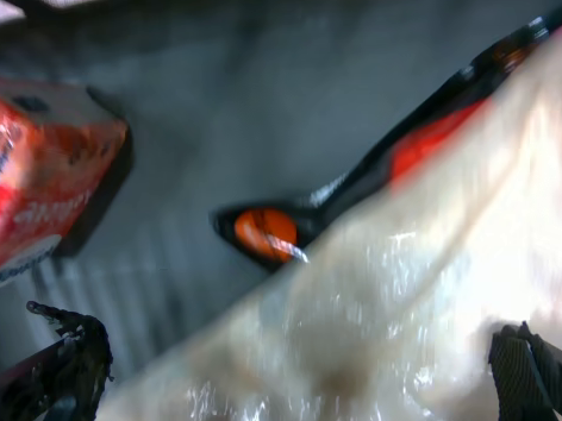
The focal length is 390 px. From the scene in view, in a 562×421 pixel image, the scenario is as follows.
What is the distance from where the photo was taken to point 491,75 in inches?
5.17

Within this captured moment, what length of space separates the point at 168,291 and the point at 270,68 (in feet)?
0.334

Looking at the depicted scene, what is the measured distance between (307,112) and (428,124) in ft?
0.144

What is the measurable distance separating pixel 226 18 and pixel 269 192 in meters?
0.064

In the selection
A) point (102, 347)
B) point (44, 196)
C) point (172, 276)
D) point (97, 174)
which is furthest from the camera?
point (172, 276)

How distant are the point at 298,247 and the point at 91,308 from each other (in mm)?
98

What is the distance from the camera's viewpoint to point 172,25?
0.141 metres

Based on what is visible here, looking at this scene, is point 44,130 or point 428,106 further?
point 428,106

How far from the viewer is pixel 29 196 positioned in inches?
4.55

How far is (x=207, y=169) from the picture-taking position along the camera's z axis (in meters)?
0.154

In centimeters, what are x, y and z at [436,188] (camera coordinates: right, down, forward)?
(5.8, -0.8, 14.1)

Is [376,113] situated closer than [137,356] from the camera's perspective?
Yes

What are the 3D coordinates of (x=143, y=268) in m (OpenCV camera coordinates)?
(-0.059, 0.025, 0.168)

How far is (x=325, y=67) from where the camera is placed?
0.139m

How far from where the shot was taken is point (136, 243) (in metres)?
0.166

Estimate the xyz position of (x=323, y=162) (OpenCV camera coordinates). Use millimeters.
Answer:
(16, -18, 147)

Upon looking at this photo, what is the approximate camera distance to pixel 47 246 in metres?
0.152

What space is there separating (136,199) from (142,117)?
0.109ft

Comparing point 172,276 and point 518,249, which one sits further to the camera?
point 172,276

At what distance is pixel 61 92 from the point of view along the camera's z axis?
13.3 centimetres

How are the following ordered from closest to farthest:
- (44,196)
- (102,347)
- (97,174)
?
(102,347) < (44,196) < (97,174)

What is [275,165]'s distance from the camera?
0.150 metres

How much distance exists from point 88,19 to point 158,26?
0.94 inches
